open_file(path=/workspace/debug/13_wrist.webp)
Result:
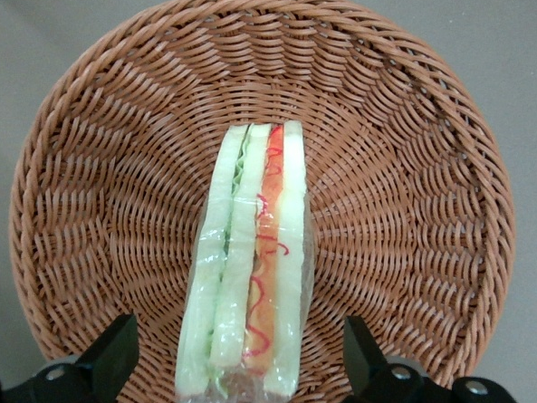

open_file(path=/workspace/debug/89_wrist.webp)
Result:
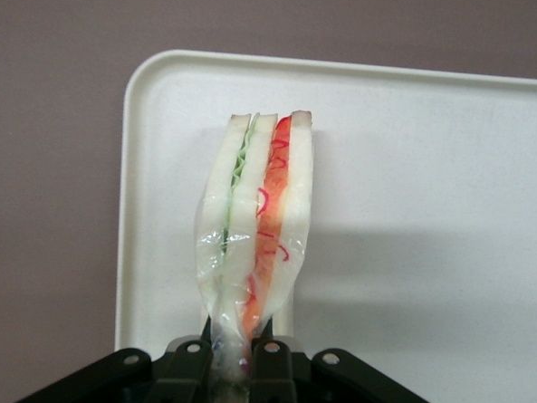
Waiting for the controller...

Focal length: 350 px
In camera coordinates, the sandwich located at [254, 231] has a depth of 14.2 cm.
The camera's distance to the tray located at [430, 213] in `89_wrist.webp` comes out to 23.0 cm.
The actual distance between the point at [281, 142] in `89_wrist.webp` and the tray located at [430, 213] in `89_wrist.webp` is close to 12.2 cm.
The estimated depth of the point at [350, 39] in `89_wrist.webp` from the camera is 22.4 cm.
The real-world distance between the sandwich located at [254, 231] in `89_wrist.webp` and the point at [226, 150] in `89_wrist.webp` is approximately 4.8 cm.
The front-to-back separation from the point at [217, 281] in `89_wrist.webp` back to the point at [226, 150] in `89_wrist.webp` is 3.6 cm.
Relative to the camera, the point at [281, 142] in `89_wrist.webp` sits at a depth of 17.1 cm.
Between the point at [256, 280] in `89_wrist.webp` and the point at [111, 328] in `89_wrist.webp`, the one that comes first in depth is the point at [256, 280] in `89_wrist.webp`.
